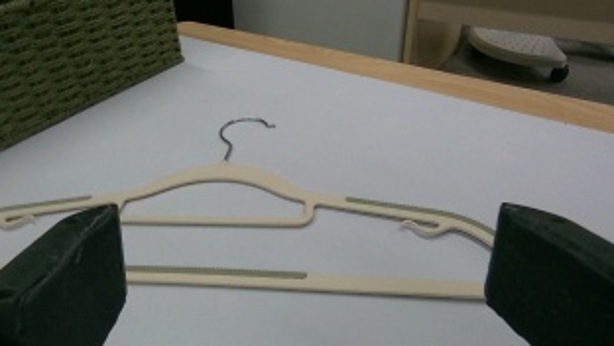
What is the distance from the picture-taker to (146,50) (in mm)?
487

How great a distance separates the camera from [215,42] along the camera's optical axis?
63.8cm

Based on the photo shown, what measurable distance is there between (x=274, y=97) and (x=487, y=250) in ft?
0.866

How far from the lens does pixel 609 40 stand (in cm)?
125.5

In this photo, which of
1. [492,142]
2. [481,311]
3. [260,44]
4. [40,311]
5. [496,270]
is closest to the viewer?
[40,311]

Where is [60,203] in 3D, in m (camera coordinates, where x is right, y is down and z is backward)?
(-0.196, 0.024, -0.320)

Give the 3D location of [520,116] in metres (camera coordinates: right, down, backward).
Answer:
(0.190, -0.050, -0.405)

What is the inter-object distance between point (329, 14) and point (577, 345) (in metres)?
1.630

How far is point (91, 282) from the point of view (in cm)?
7.5

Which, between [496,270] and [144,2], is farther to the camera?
[144,2]

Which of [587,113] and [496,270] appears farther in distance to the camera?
[587,113]

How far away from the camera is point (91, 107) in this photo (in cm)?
45.3

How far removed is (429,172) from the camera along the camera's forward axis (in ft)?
1.130

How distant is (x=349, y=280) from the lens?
0.842 feet

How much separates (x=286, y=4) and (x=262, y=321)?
159.1 cm

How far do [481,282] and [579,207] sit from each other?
106mm

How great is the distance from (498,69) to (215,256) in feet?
5.936

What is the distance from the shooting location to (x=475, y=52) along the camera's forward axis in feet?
6.454

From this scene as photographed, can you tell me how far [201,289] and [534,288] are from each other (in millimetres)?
206

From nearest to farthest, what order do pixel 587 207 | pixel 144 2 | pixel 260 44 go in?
pixel 587 207
pixel 144 2
pixel 260 44

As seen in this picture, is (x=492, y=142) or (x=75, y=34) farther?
(x=75, y=34)

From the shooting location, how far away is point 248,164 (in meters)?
0.361

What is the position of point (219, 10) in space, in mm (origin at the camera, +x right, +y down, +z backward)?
(-303, -554, -1467)
